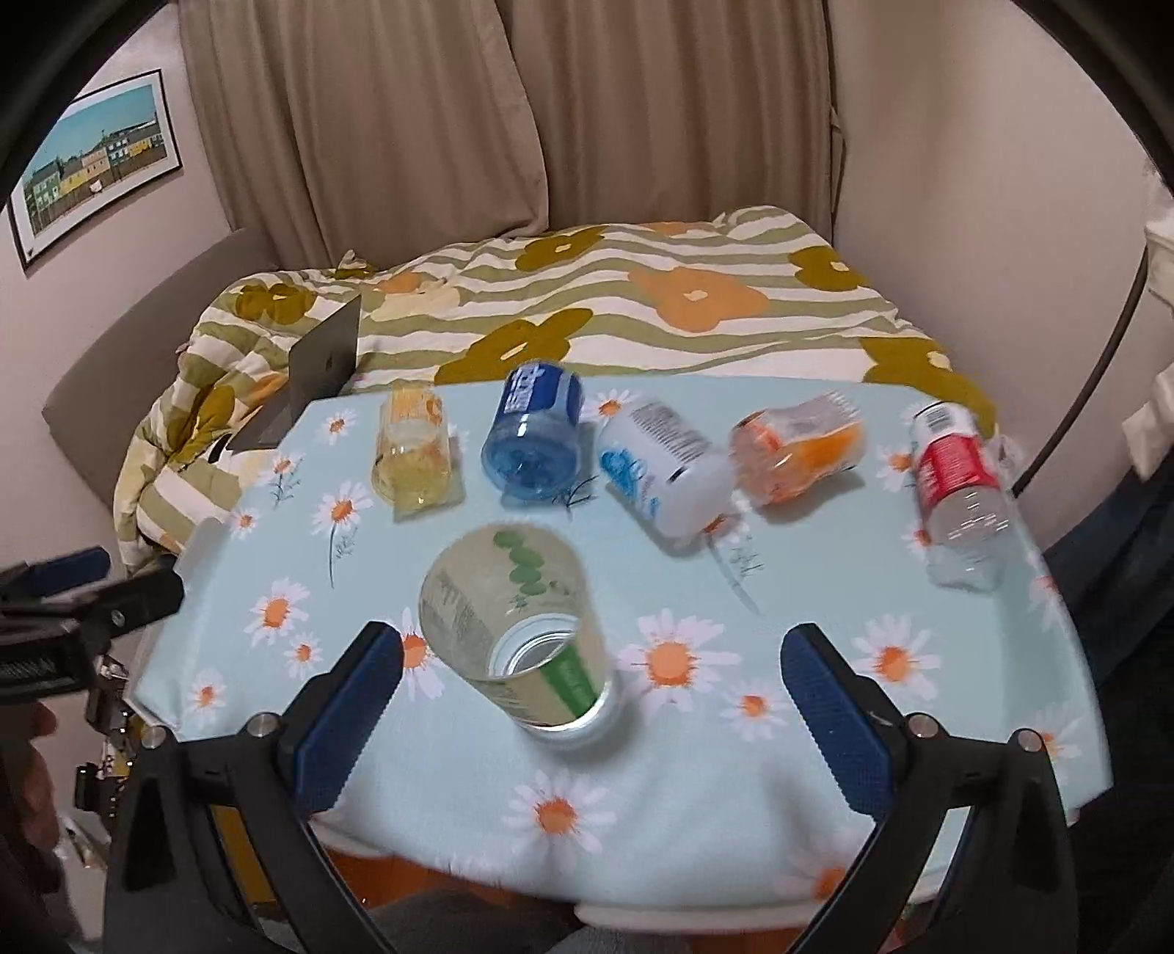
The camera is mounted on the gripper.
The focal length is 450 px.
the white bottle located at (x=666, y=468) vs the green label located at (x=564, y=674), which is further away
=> white bottle
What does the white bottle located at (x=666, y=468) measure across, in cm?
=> 5.9
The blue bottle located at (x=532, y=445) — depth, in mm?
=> 281
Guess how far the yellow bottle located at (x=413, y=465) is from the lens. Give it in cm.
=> 29.8
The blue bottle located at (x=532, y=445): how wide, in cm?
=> 5.6
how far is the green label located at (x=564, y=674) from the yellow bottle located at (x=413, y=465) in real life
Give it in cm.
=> 20.7
